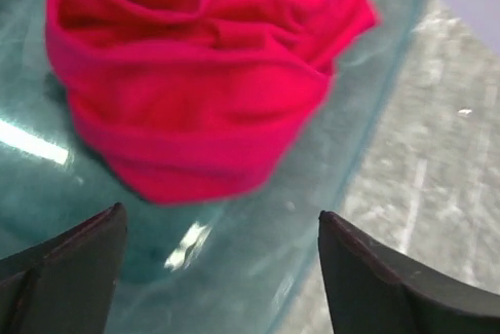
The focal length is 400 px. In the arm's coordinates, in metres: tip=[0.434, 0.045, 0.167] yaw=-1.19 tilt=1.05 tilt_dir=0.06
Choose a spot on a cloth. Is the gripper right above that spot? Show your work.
Cloth: at (195, 33)
Going straight down, the gripper lands at: (128, 211)
Gap right in the picture ≈ 0.014 m
Gap up in the picture ≈ 0.099 m
Picture right, in the arm's axes = (cos(yaw), sin(yaw)) = (cos(-1.19), sin(-1.19)) = (0.372, -0.928)
Picture up, in the arm's axes = (-sin(yaw), cos(yaw)) = (0.928, 0.372)
Move = gap right · picture right + gap up · picture up = 0.014 · (0.372, -0.928) + 0.099 · (0.928, 0.372) = (0.097, 0.024) m
Target = tip + move = (0.434, 0.045) + (0.097, 0.024) = (0.531, 0.069) m
Distance to move = √(0.097² + 0.024²) = 0.100 m
Lined up (within 0.02 m)? 0.100 ≥ 0.02, so no
